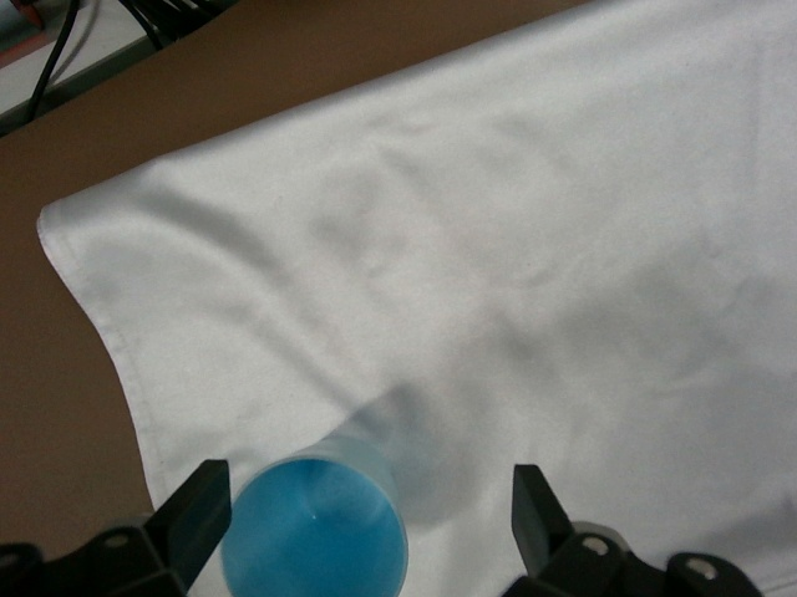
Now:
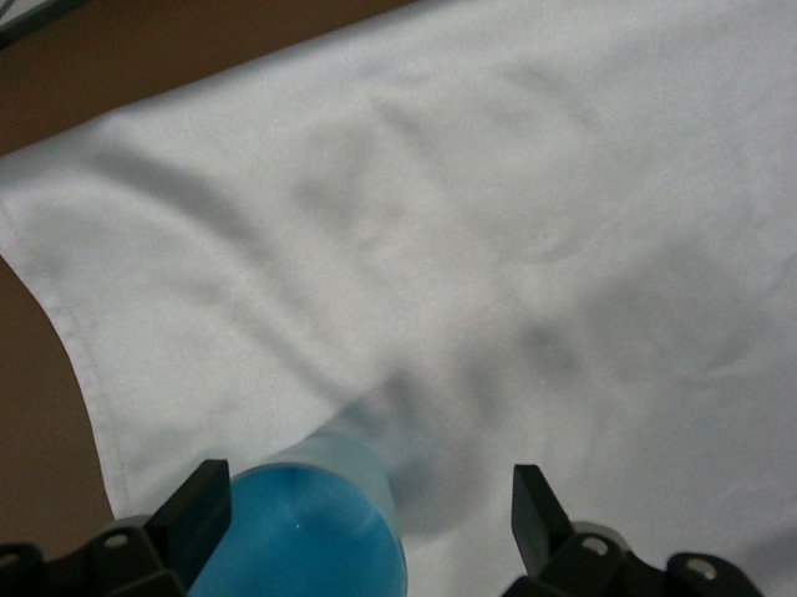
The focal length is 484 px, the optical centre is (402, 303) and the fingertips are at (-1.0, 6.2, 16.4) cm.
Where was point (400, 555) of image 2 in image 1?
[405, 542]
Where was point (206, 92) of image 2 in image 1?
[236, 142]
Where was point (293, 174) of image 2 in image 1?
[311, 211]
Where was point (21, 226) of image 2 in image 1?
[81, 258]
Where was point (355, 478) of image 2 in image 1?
[365, 472]
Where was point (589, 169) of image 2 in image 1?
[567, 206]
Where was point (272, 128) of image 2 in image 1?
[292, 172]
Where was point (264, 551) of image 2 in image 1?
[283, 540]
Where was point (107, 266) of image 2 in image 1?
[151, 291]
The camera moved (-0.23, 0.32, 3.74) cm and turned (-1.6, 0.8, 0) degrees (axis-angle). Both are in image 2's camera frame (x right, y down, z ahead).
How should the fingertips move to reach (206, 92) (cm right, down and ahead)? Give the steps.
Same point in image 1: (236, 142)
Lens distortion: small
With the camera's turn undone = (236, 142) rotated by (1.6, -0.8, 0) degrees = (227, 126)
Parallax in y = 126 − 92 = 34 px
Pixels from centre = 126 − 303 = -177 px
Depth = (focal length × move down − pixels from centre × move ahead) / parallax = (484 × 0.32 − (-177) × 3.74) / 34 = (154.88 − (-661.98)) / 34 = 816.86 / 34 = 24.0 cm
Right of the camera ≈ -9.8 cm
Down from the camera ≈ -10.6 cm
From the fingertips = (right, down, depth) − fingertips = (-9.8, -10.6, 24.0) − (-1.0, 6.2, 16.4) = (-8.8, -16.8, 7.6) cm
Between the fingers? no
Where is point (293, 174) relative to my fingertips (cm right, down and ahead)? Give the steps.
Same point in image 1: (311, 211)
Lens distortion: small
With the camera's turn undone = (311, 211) rotated by (1.6, -0.8, 0) degrees = (303, 197)
Parallax in y = 197 − 174 = 23 px
Pixels from centre = 197 − 303 = -106 px
Depth = (focal length × move down − pixels from centre × move ahead) / parallax = (484 × 0.32 − (-106) × 3.74) / 23 = (154.88 − (-396.44)) / 23 = 551.32 / 23 = 24.0 cm
Right of the camera = (x − centre x) × depth / focal length = (293 − 402) × 24.0 / 484 = -5.4 cm
Down from the camera = (y − centre y) × depth / focal length = (174 − 303) × 24.0 / 484 = -6.4 cm
From the fingertips = (right, down, depth) − fingertips = (-5.4, -6.4, 24.0) − (-1.0, 6.2, 16.4) = (-4.4, -12.6, 7.6) cm
Between the fingers? no
